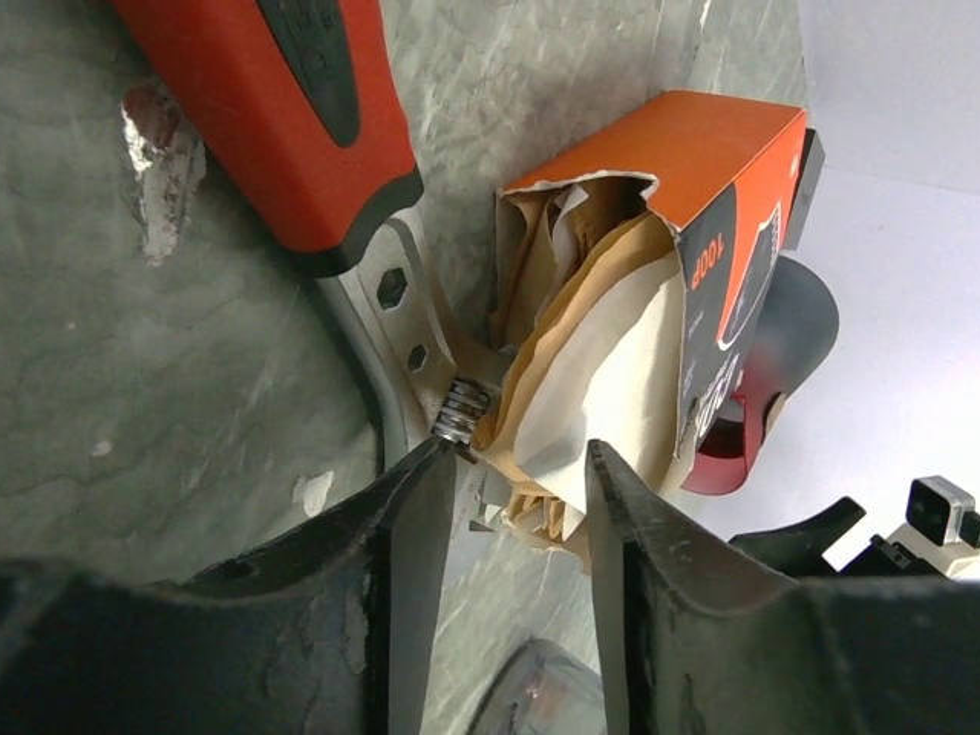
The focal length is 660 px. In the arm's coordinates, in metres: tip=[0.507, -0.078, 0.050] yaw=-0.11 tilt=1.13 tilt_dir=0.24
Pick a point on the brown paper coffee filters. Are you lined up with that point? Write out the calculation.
Brown paper coffee filters: pixel (602, 352)
Going straight down, the gripper lands at: (517, 449)
Error right in the picture ≈ 0.022 m
Error up in the picture ≈ 0.016 m
Picture right, in the arm's axes = (cos(yaw), sin(yaw)) = (cos(-0.11), sin(-0.11)) = (0.994, -0.110)
Picture up, in the arm's axes = (-sin(yaw), cos(yaw)) = (0.110, 0.994)
Move = error right × picture right + error up × picture up = 0.022 × (0.994, -0.110) + 0.016 × (0.110, 0.994) = (0.024, 0.013) m
Goal = tip + move = (0.507, -0.078) + (0.024, 0.013) = (0.531, -0.065) m
Distance to move = √(0.024² + 0.013²) = 0.027 m
Lined up (within 0.02 m)? 0.027 ≥ 0.02, so no
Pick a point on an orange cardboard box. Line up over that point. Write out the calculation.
Orange cardboard box: pixel (663, 146)
Going straight down, the gripper lands at: (517, 449)
Error right in the picture ≈ 0.092 m
Error up in the picture ≈ 0.046 m
Picture right, in the arm's axes = (cos(yaw), sin(yaw)) = (cos(-0.11), sin(-0.11)) = (0.994, -0.110)
Picture up, in the arm's axes = (-sin(yaw), cos(yaw)) = (0.110, 0.994)
Move = error right × picture right + error up × picture up = 0.092 × (0.994, -0.110) + 0.046 × (0.110, 0.994) = (0.097, 0.036) m
Goal = tip + move = (0.507, -0.078) + (0.097, 0.036) = (0.604, -0.042) m
Distance to move = √(0.097² + 0.036²) = 0.103 m
Lined up to begin with (within 0.02 m)? 0.103 ≥ 0.02, so no
